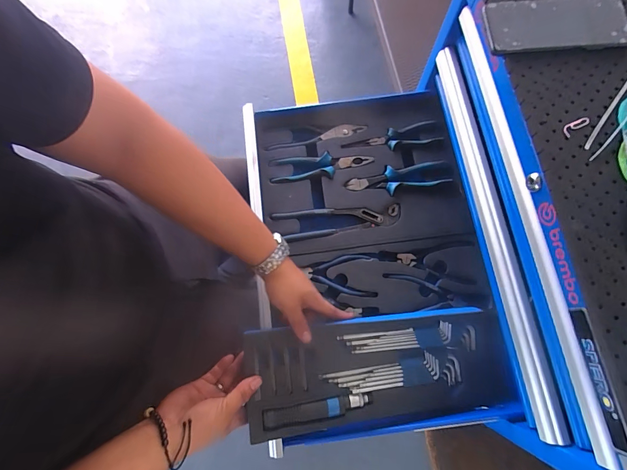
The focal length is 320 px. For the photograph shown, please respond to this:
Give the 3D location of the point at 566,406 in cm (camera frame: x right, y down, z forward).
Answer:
(32.0, 21.6, 40.0)

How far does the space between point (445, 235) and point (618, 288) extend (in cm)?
27.8

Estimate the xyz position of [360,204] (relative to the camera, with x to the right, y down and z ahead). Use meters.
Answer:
(0.088, -0.057, 0.593)

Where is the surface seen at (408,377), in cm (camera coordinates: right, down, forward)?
(14.7, 22.0, 48.9)

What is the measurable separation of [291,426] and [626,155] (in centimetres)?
51.8

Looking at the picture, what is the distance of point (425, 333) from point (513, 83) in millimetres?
364

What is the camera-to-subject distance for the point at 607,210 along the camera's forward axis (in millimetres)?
327

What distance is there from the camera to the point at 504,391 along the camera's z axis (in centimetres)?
51.9

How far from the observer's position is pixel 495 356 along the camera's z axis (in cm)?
53.3

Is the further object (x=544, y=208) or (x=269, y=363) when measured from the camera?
(x=269, y=363)

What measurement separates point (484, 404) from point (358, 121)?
0.555 m

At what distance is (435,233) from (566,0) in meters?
0.353

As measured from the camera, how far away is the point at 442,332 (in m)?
0.500

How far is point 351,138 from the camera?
0.635 m

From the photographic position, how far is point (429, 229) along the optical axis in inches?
22.68

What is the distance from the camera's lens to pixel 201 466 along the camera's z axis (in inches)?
46.84

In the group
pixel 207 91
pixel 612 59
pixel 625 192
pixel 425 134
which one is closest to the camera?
pixel 625 192

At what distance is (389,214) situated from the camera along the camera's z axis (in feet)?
1.928

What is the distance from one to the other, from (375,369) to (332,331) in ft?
0.288

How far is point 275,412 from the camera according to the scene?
1.457 feet

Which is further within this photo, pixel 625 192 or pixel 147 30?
pixel 147 30

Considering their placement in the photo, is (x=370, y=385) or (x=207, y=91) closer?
(x=370, y=385)

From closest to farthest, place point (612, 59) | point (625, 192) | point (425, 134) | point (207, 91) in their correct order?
point (625, 192) → point (612, 59) → point (425, 134) → point (207, 91)
